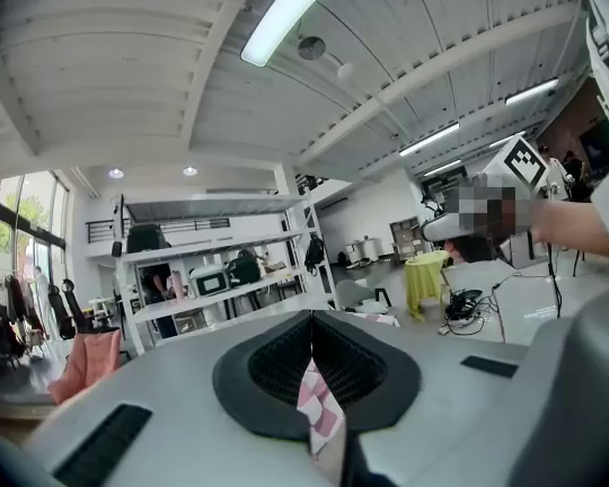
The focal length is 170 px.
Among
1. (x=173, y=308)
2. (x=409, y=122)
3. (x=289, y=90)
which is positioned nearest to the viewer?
(x=173, y=308)

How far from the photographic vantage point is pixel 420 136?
9.285 feet

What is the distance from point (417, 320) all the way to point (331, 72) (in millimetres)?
2992

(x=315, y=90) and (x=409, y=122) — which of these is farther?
(x=409, y=122)

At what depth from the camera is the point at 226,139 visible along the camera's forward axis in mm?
1954

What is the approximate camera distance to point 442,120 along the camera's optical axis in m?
2.217

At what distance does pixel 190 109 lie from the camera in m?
1.162

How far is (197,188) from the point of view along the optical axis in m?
6.042

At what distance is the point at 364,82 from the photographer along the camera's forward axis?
143.9cm

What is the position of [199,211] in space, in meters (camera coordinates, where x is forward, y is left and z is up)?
(1.607, 1.107, 0.319)

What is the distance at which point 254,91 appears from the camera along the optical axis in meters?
1.341

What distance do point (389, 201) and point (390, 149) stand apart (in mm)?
1803

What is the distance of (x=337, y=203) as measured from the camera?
5.868 meters

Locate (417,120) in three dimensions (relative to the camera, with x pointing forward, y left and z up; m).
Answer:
(2.230, -2.043, 2.187)

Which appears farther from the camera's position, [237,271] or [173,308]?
[237,271]

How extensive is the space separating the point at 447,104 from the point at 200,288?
424.6cm

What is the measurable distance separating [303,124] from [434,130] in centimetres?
291.4

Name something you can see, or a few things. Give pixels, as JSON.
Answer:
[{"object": "tablecloth", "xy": [319, 412]}]
